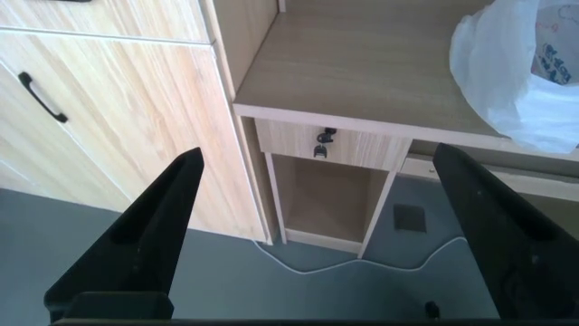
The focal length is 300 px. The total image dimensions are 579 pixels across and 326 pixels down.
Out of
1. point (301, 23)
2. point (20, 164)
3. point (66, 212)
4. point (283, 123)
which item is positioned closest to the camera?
point (283, 123)

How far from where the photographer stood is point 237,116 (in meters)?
0.567

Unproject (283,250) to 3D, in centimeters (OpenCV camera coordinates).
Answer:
(-1.8, 29.5, 109.4)

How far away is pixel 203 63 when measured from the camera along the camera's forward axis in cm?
47.6

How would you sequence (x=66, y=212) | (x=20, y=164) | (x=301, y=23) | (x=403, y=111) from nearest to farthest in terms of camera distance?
(x=403, y=111)
(x=301, y=23)
(x=20, y=164)
(x=66, y=212)

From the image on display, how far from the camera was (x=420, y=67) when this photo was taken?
0.572m

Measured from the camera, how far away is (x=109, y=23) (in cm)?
45.1

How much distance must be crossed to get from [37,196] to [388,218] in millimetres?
1441

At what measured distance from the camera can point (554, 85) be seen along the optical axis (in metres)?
0.365

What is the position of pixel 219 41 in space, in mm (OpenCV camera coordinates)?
(-105, -195, 454)

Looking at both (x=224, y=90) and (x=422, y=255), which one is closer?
(x=224, y=90)

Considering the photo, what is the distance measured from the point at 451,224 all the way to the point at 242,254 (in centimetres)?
79.4

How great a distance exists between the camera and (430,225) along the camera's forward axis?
113.6 centimetres

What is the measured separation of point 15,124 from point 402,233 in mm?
1220

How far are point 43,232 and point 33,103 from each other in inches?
29.22

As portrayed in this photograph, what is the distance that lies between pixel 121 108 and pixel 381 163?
20.97 inches

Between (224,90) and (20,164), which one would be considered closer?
(224,90)

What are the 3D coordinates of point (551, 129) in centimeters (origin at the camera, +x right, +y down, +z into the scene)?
(35.7, -5.4, 40.4)

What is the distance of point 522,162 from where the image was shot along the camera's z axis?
1.764ft

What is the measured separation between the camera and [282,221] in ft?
3.119

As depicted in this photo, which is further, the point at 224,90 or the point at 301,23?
the point at 301,23

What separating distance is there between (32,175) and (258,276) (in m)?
0.827

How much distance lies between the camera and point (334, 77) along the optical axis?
1.848 feet
